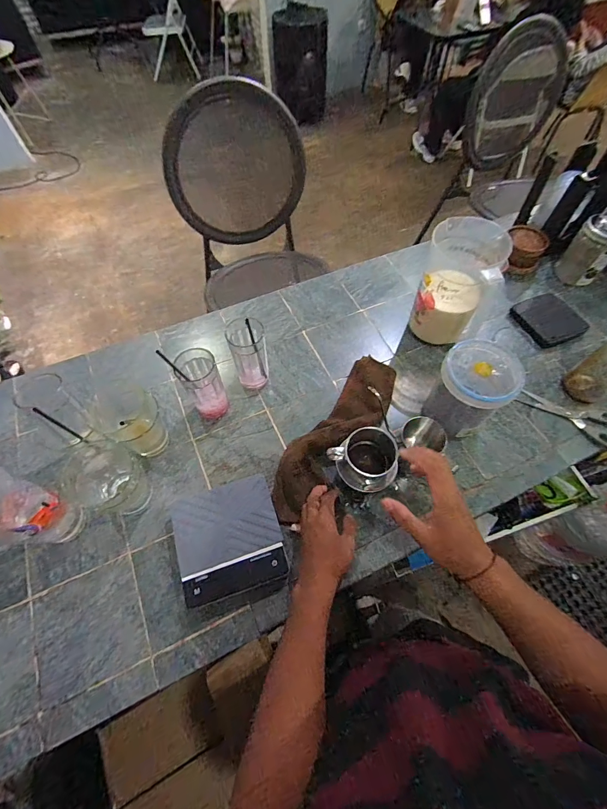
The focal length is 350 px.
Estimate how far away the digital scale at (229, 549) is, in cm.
55.7
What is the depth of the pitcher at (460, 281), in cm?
68.0
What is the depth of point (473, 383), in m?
0.554
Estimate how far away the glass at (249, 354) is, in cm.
66.1
